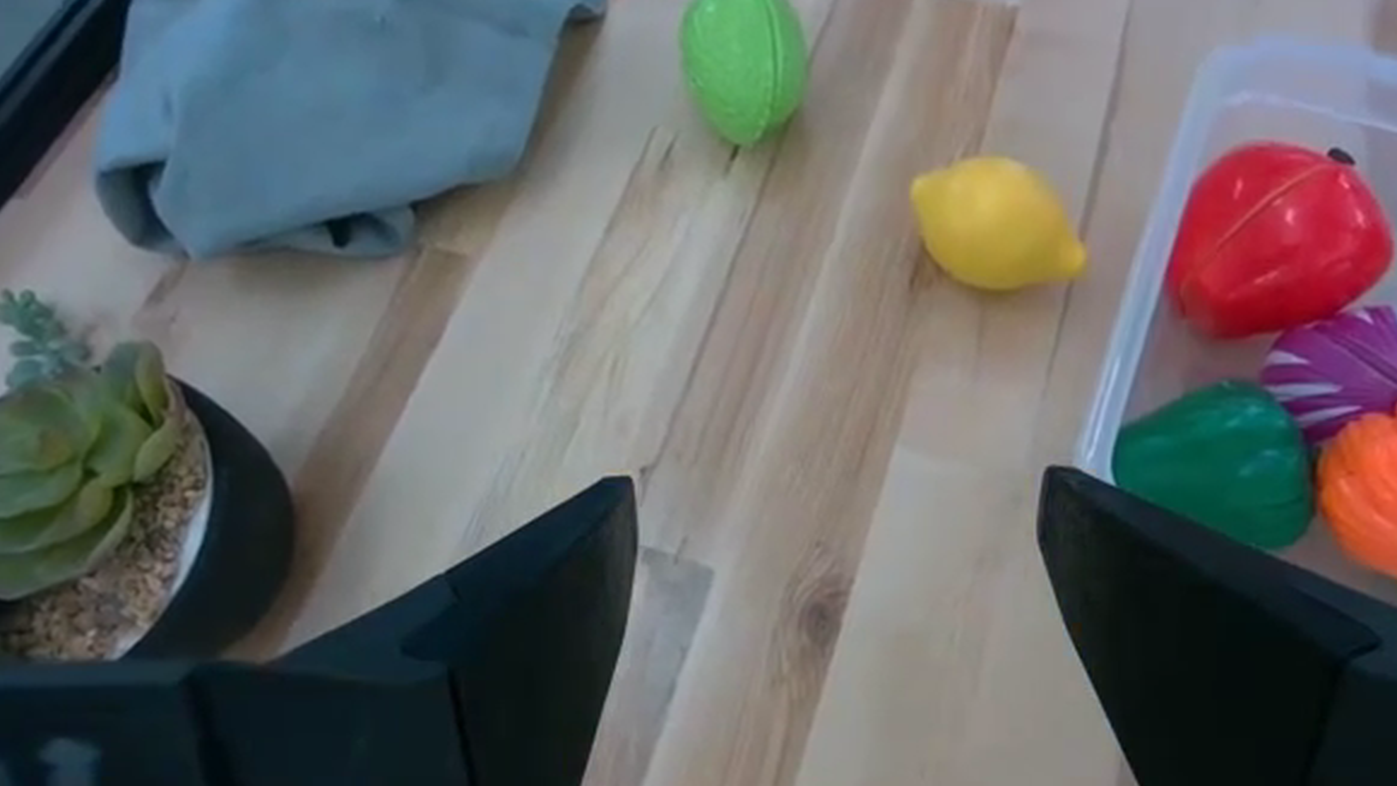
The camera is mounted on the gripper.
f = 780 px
Question: Tell me whether the green fruit at (x=741, y=27) is left or right of the grey cloth at (x=340, y=51) in the image.
Answer: right

Question: From the viewpoint of the camera, is the green fruit at (x=741, y=27) to the right or left of the yellow lemon at (x=999, y=234)?
Answer: left

Question: To reach the yellow lemon at (x=999, y=234) in this image, which way should the green fruit at (x=741, y=27) go vertically?
Answer: down

